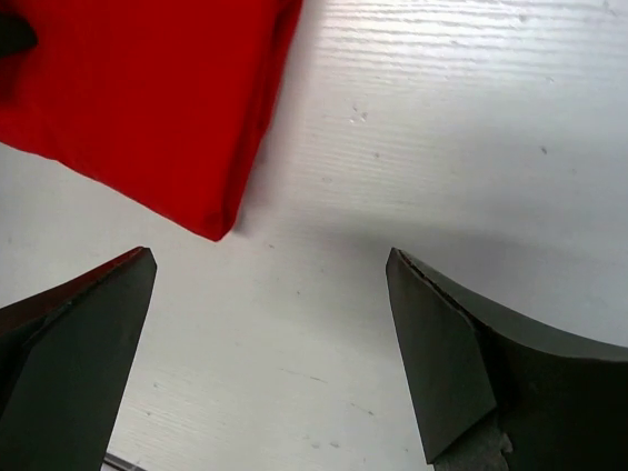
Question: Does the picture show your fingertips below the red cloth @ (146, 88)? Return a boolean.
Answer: True

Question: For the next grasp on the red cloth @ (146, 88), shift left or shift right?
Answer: Left

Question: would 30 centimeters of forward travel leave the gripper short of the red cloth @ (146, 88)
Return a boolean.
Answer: False

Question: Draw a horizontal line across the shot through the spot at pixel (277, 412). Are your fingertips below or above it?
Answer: Above

